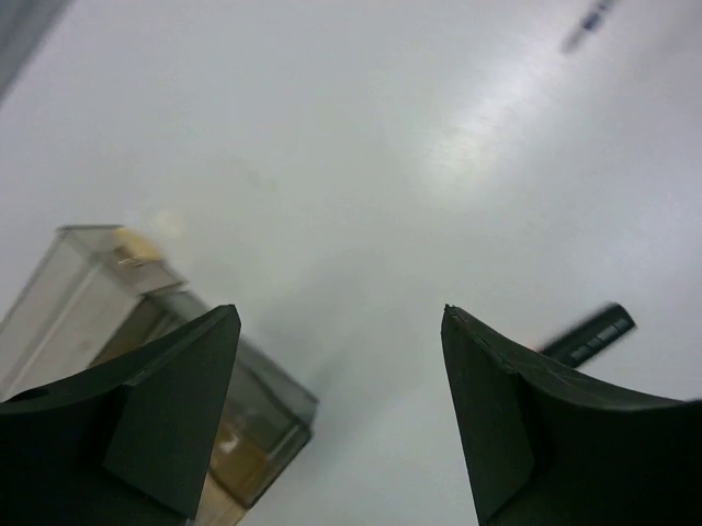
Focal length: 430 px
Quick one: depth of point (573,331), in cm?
Somewhere near 33.6 cm.
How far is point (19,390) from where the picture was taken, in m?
Roughly 0.403 m from the viewpoint.
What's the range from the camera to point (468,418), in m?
About 0.116 m.
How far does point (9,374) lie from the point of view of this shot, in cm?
About 39.7 cm from the camera.
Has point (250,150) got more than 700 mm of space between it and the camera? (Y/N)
N.
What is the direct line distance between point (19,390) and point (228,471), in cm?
Roughly 23.5 cm in a straight line.
